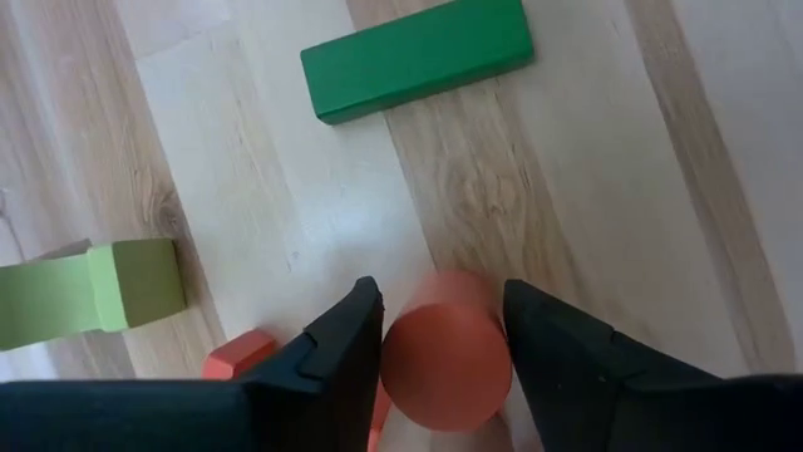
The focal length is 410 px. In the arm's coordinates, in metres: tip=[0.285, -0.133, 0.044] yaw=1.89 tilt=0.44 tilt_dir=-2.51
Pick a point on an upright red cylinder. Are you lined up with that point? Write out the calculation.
Upright red cylinder: at (446, 358)
Spot straight below the gripper: (443, 300)
Gap right in the image ≈ 0.002 m
Gap up in the image ≈ -0.011 m
Image right, in the arm's axes = (cos(yaw), sin(yaw)) = (cos(1.89), sin(1.89)) = (-0.314, 0.949)
Image up, in the arm's axes = (-sin(yaw), cos(yaw)) = (-0.949, -0.314)
Move = gap right × image right + gap up × image up = 0.002 × (-0.314, 0.949) + (-0.011) × (-0.949, -0.314) = (0.010, 0.005) m
Goal = tip + move = (0.285, -0.133) + (0.010, 0.005) = (0.295, -0.128) m
Length of the move = √(0.010² + 0.005²) = 0.011 m
Lined up (within 0.02 m)? 0.011 < 0.02, so yes
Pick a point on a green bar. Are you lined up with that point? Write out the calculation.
Green bar: at (417, 57)
Spot straight below the gripper: (443, 300)
Gap right in the image ≈ -0.008 m
Gap up in the image ≈ 0.077 m
Image right, in the arm's axes = (cos(yaw), sin(yaw)) = (cos(1.89), sin(1.89)) = (-0.314, 0.949)
Image up, in the arm's axes = (-sin(yaw), cos(yaw)) = (-0.949, -0.314)
Move = gap right × image right + gap up × image up = -0.008 × (-0.314, 0.949) + 0.077 × (-0.949, -0.314) = (-0.071, -0.032) m
Goal = tip + move = (0.285, -0.133) + (-0.071, -0.032) = (0.214, -0.165) m
Length of the move = √((-0.071)² + (-0.032)²) = 0.078 m
Lined up (within 0.02 m)? 0.078 ≥ 0.02, so no
